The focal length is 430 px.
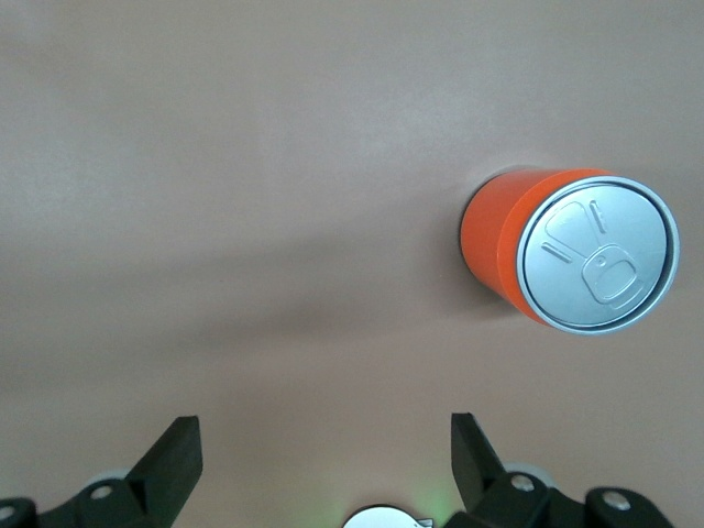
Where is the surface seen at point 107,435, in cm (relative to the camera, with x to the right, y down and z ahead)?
(-41.0, 28.0, 69.8)

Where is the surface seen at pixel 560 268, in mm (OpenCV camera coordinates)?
(210, 3, 432)

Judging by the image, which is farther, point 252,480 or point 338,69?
point 252,480

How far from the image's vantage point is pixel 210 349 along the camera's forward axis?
26.17 inches

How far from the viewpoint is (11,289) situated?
64.4cm

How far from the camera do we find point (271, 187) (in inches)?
24.07

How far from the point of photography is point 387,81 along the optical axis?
58.1 centimetres

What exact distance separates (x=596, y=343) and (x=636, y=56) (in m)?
0.415

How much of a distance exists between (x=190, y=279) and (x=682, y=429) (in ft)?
2.699

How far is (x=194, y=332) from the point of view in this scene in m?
0.659

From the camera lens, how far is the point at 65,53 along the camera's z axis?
574 millimetres

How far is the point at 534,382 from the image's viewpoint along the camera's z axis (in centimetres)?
67.4

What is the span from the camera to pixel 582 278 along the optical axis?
0.434 meters

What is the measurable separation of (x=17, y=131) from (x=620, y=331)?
93.9 centimetres

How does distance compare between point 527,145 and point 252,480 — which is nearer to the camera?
point 527,145

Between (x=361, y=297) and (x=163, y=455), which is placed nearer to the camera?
(x=163, y=455)

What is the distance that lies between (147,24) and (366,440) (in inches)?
27.25
